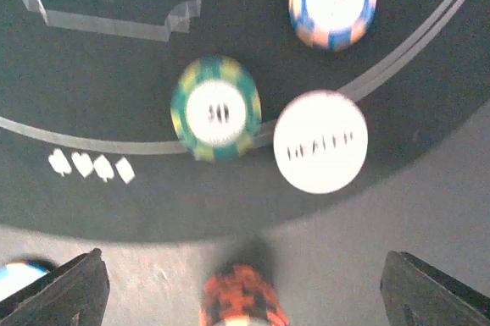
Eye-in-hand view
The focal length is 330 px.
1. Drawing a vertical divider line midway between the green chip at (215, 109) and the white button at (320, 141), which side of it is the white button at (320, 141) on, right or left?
right
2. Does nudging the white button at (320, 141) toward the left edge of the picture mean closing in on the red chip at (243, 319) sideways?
yes
